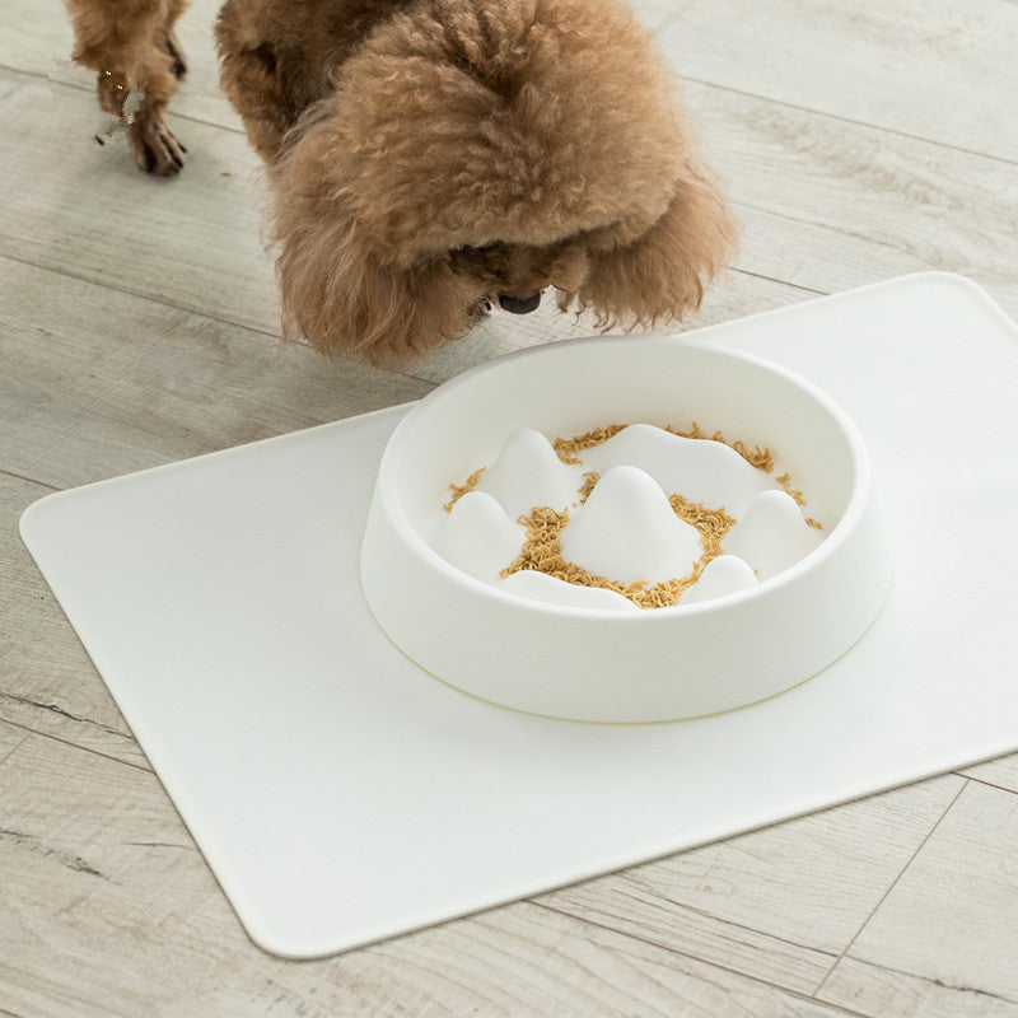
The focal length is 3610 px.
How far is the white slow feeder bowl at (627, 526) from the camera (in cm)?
150.8
